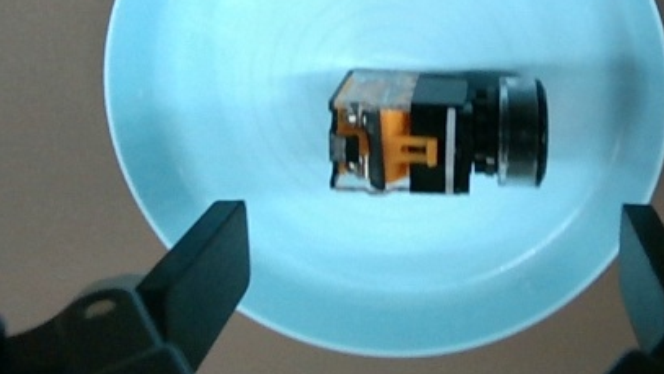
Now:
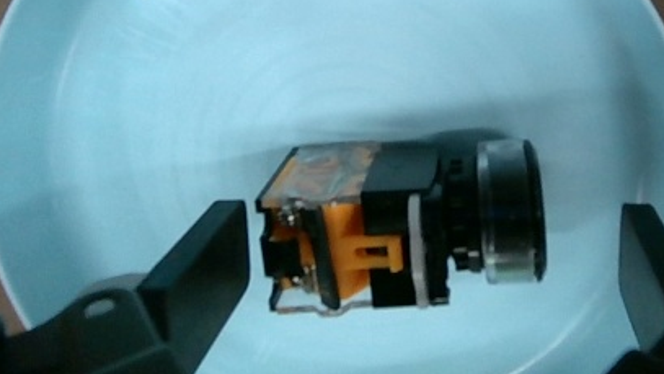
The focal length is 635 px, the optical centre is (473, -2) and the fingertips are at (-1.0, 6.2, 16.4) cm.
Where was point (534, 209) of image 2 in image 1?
[541, 132]
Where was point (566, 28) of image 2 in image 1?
out of view
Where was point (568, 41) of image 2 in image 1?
[578, 8]
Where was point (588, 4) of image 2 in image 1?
out of view
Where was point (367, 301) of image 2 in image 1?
[406, 187]
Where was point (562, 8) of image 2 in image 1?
out of view
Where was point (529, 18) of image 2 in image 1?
out of view
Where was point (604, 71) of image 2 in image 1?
[604, 35]
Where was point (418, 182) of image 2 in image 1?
[454, 99]
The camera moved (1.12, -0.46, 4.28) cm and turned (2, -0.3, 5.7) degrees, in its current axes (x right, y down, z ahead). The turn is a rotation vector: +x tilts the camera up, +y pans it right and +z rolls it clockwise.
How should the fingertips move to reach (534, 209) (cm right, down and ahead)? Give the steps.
Same point in image 1: (541, 132)
Lens distortion: small
Corrected for the turn = (541, 132) rotated by (-2, 0.3, -5.7) degrees = (559, 148)
Disparity in y = 148 - 209 = -61 px
Pixels from centre = 148 - (-2) = 150 px
Depth = (focal length · move down - pixels from centre · move ahead) / disparity = (635 · (-0.46) - 150 · 4.28) / (-61) = (-292.1 - 642) / (-61) = -934.1 / (-61) = 15.3 cm
Right of the camera = (x - centre x) · depth / focal length = (534 - 473) · 15.3 / 635 = 1.5 cm
Down from the camera = (y - centre y) · depth / focal length = (209 - (-2)) · 15.3 / 635 = 5.1 cm
From the fingertips = (right, down, depth) - fingertips = (1.5, 5.1, 15.3) - (-1.0, 6.2, 16.4) = (2.5, -1.1, -1.1) cm
Between the fingers? maybe
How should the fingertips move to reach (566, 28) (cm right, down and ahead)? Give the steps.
Same point in image 1: out of view, so can't triangulate
Depth by eye ≈ 16.2 cm
Right of the camera = (x - centre x) · depth / focal length = (566 - 473) · 16.2 / 635 = 2.4 cm
Down from the camera = (y - centre y) · depth / focal length = (28 - (-2)) · 16.2 / 635 = 0.8 cm
From the fingertips = (right, down, depth) - fingertips = (2.4, 0.8, 16.2) - (-1.0, 6.2, 16.4) = (3.4, -5.4, -0.2) cm
Between the fingers? no
